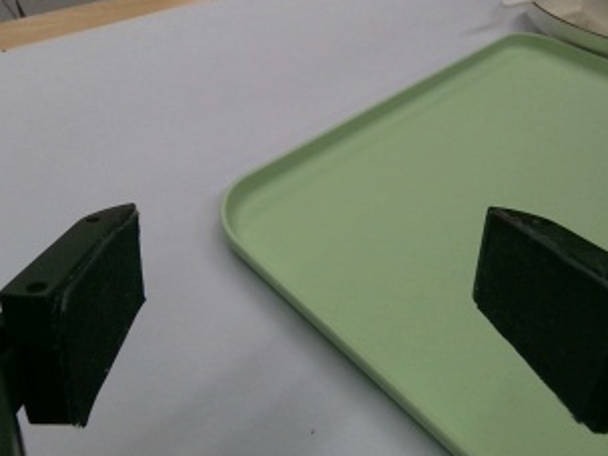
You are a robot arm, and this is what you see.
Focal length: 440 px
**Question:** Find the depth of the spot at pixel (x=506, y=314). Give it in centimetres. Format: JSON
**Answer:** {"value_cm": 9.6}

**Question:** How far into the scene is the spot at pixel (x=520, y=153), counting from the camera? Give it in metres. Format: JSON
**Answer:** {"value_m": 0.301}

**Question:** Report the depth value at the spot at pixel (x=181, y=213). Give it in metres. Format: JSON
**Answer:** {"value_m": 0.228}

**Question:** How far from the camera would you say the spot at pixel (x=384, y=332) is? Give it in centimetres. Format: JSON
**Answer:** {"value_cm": 19.4}

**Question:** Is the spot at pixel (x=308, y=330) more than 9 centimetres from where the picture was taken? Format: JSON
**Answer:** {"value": true}

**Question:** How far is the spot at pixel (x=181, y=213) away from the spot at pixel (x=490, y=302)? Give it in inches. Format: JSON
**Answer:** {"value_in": 6.6}

